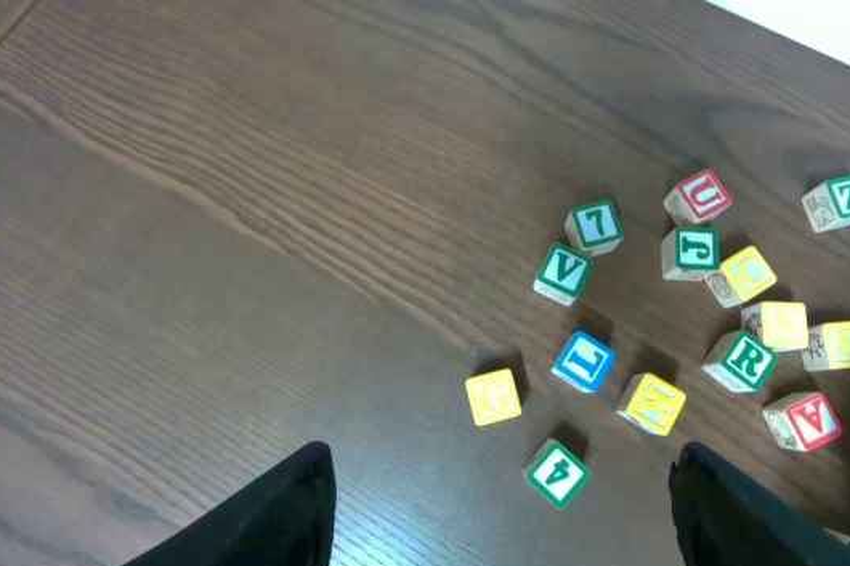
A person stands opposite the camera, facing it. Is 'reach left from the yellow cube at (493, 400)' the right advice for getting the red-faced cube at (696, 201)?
yes
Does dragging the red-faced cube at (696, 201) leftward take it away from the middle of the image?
no
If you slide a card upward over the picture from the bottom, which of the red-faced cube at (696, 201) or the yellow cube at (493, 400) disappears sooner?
the yellow cube
